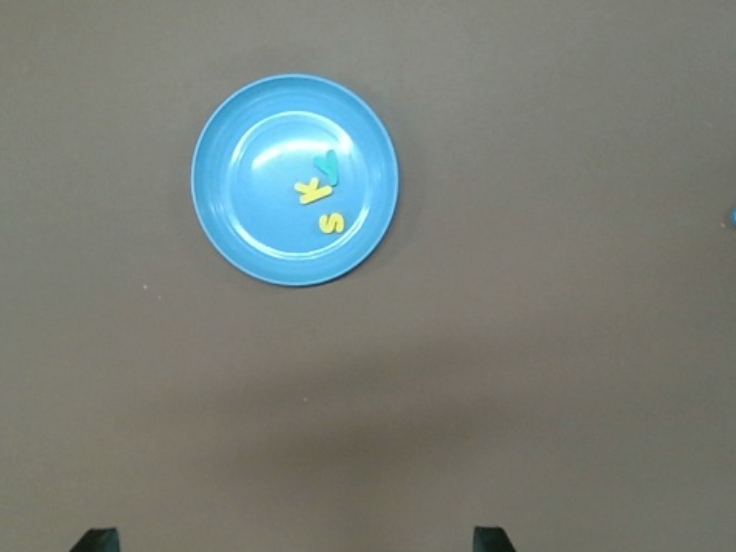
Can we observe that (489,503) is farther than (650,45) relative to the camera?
Yes

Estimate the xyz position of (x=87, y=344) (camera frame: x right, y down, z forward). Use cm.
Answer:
(-29.4, 7.2, 60.7)

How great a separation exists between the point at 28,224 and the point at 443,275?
42.4 centimetres

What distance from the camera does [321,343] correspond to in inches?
24.20

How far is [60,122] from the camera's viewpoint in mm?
580

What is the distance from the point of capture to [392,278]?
0.609 m

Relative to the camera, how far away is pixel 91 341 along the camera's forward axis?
0.606 m

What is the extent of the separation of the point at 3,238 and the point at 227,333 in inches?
9.74

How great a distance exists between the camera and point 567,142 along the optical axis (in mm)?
600

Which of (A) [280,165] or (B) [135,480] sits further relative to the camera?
(B) [135,480]

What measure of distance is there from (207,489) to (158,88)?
41.8 centimetres

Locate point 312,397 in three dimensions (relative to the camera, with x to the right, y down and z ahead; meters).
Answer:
(-0.059, 0.128, 0.621)

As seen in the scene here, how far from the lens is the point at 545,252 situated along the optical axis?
61.2cm

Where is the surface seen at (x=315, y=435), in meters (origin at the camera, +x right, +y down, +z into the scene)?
(-0.056, 0.170, 0.626)

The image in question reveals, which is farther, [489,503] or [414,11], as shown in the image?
[489,503]

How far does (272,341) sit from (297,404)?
0.073 metres

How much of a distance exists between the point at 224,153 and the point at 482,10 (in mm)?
278

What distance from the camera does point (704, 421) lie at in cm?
63.7

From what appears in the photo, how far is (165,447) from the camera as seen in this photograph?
62.2 centimetres

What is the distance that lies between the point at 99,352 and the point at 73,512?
0.189 meters

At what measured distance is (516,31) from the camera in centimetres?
58.6
